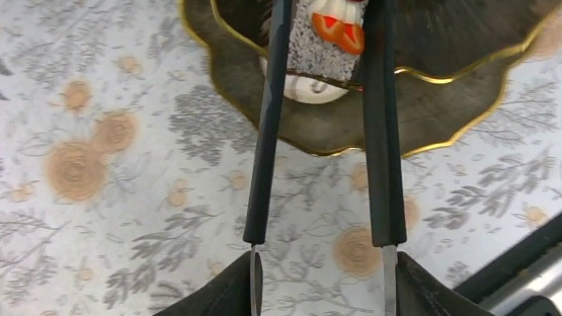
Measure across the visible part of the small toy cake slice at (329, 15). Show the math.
Actual size ≈ 2.3 cm
Opposite edges: (296, 9), (362, 22)
Size in pixels = √((362 − 296)² + (22 − 9)²) = 67 px
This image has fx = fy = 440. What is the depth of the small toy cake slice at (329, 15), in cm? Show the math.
Depth = focal length × actual size ÷ size in pixels = 440 × 2.3 ÷ 67 = 15.1 cm
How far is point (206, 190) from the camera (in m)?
0.33
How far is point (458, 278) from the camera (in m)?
0.33
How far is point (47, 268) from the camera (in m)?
0.32
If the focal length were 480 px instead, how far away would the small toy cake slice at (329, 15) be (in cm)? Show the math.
Depth = focal length × actual size ÷ size in pixels = 480 × 2.3 ÷ 67 = 16.5 cm
